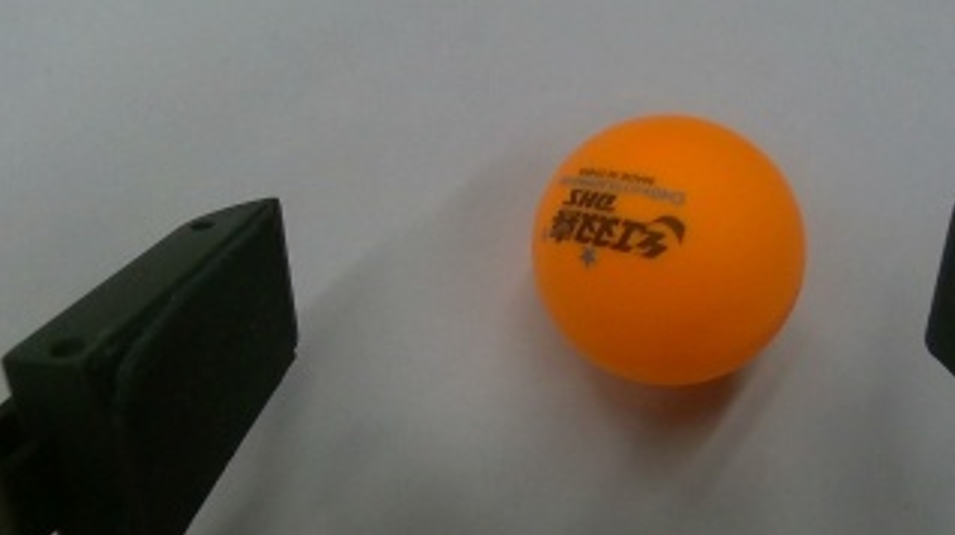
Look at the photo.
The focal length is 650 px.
Q1. Determine the physical width of the orange ball seen at 671,250.
A1. Around 3.7 cm

Q2. What is the depth value of the orange ball seen at 671,250?
A2. Around 8.1 cm

